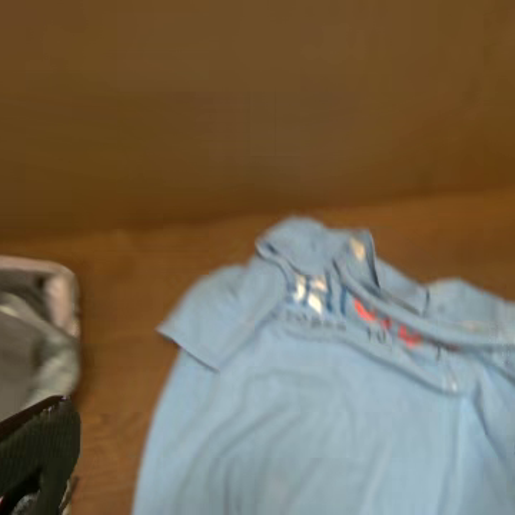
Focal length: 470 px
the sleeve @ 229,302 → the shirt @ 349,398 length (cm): 19
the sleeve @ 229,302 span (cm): 15
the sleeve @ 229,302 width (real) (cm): 10
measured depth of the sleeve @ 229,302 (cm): 60
